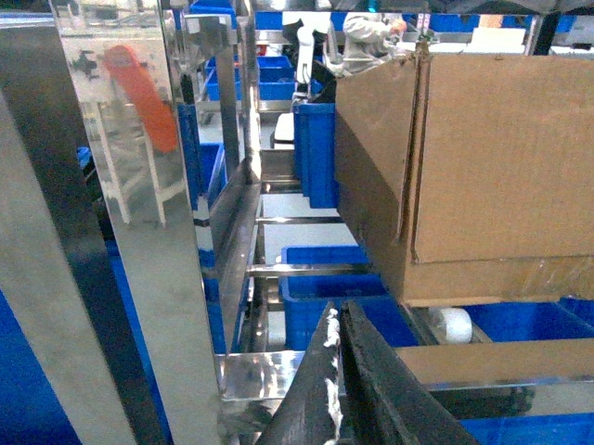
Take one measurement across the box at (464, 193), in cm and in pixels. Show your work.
True size ≈ 20.2 cm
Endpoints: (464, 55), (464, 304)
Apparent size = 304 - 55 = 249 px
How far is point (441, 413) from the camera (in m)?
0.064
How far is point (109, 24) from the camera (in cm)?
14.9
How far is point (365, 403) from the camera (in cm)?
7.8
